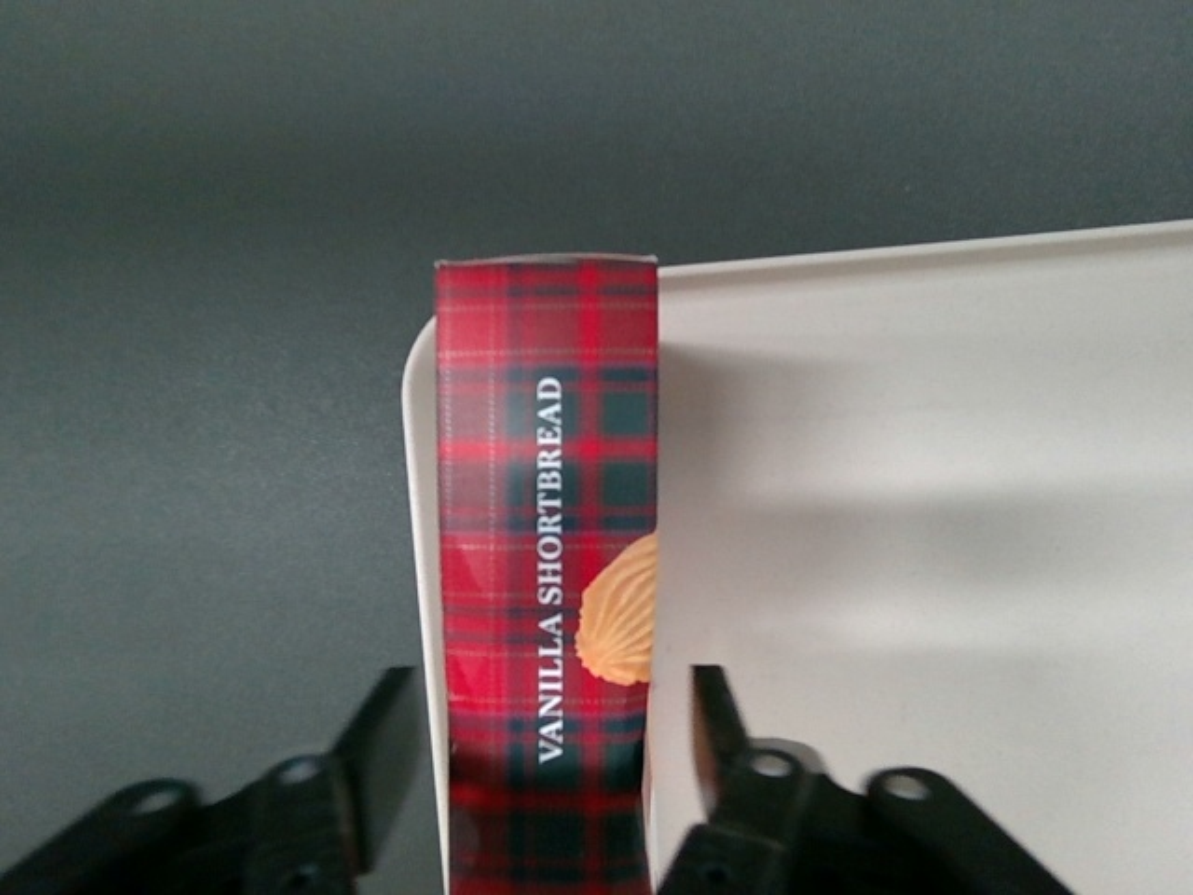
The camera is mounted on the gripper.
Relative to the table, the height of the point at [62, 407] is 0.0 in.
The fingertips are 2.8 in off the table.
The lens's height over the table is 9.2 in.
